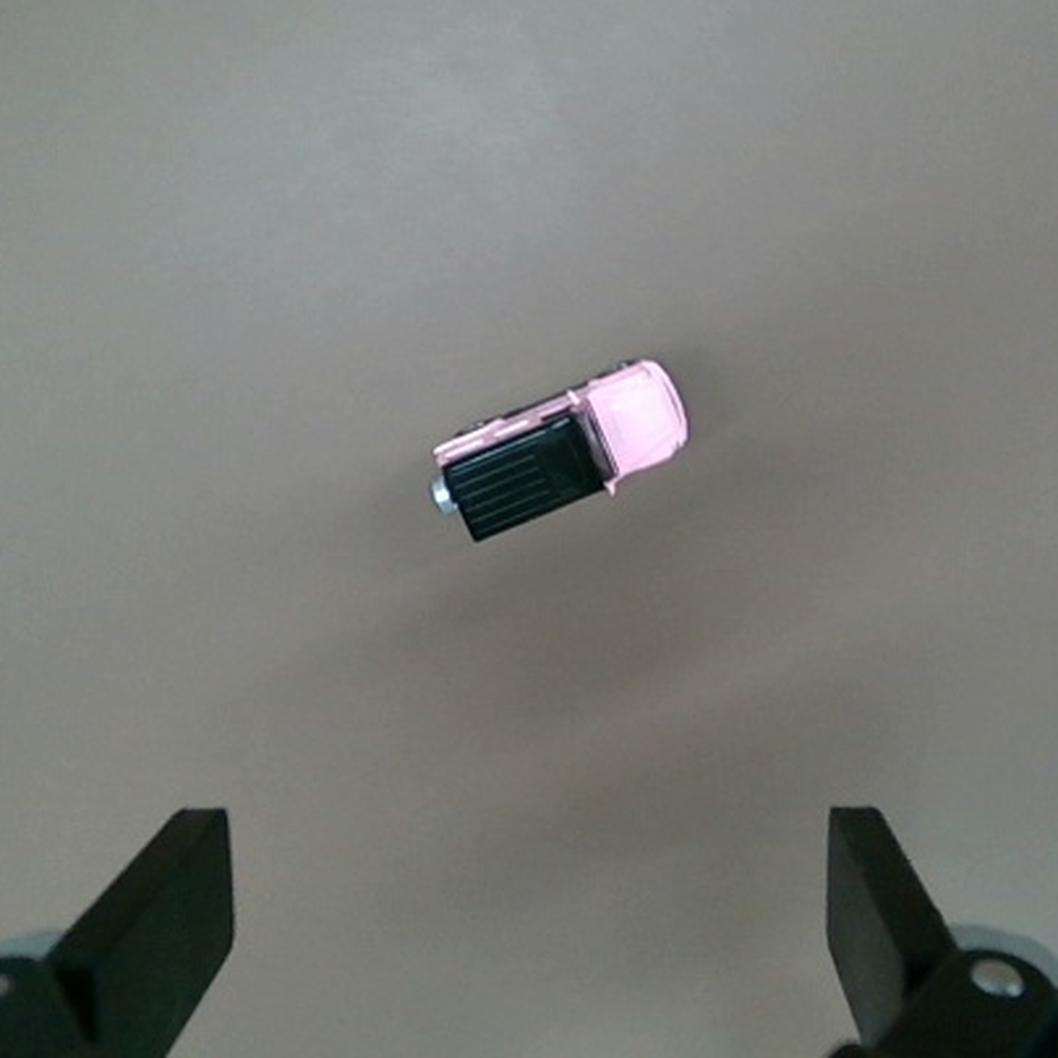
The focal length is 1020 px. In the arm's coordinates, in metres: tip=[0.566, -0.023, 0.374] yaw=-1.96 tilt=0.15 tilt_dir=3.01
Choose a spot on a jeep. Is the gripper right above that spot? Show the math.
Jeep: at (555, 461)
Going straight down, the gripper lands at: (547, 397)
Error right in the image ≈ 0.003 m
Error up in the image ≈ -0.025 m
Image right, in the arm's axes = (cos(yaw), sin(yaw)) = (cos(-1.96), sin(-1.96)) = (-0.379, -0.925)
Image up, in the arm's axes = (-sin(yaw), cos(yaw)) = (0.925, -0.379)
Move = error right · image right + error up · image up = 0.003 · (-0.379, -0.925) + (-0.025) · (0.925, -0.379) = (-0.024, 0.007) m
Target = tip + move = (0.566, -0.023) + (-0.024, 0.007) = (0.542, -0.016) m
Length of the move = √((-0.024)² + 0.007²) = 0.025 m
Lined up (within 0.02 m)? 0.025 ≥ 0.02, so no
